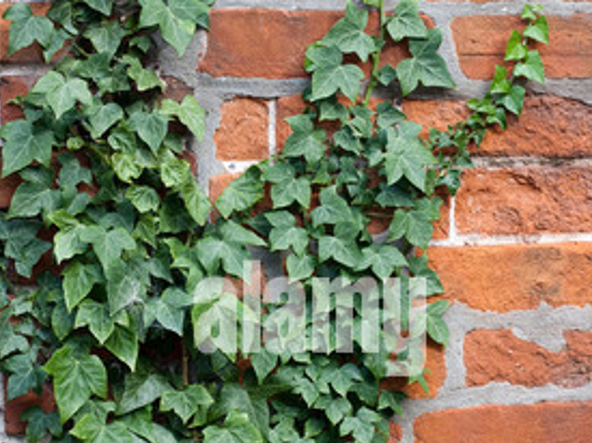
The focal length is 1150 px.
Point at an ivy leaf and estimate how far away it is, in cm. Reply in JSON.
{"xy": [76, 379], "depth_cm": 101.3}
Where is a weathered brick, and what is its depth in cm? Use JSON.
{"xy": [547, 127], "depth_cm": 106.1}
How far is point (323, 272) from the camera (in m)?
1.052
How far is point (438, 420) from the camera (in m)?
1.083
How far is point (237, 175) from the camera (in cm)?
105.2
